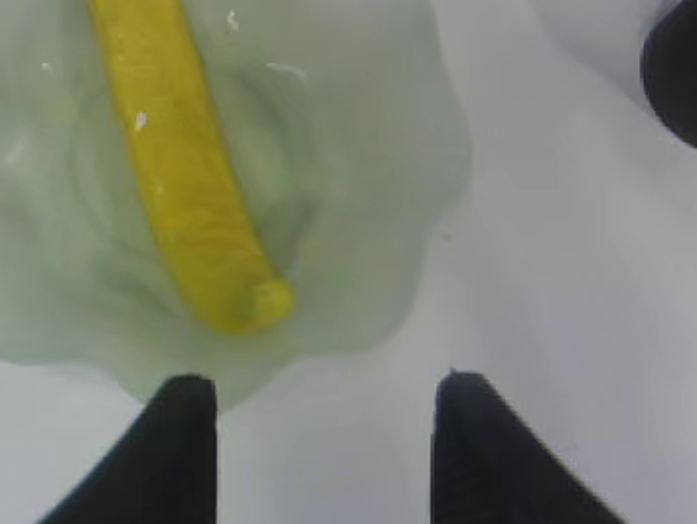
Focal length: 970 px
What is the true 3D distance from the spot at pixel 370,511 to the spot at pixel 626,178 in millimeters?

189

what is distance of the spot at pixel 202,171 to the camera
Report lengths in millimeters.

367

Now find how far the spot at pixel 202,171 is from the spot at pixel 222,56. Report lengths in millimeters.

75

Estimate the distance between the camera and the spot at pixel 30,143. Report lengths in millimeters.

391

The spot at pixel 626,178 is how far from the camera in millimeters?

447

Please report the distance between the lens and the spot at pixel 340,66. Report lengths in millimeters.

412

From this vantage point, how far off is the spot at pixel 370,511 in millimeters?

386

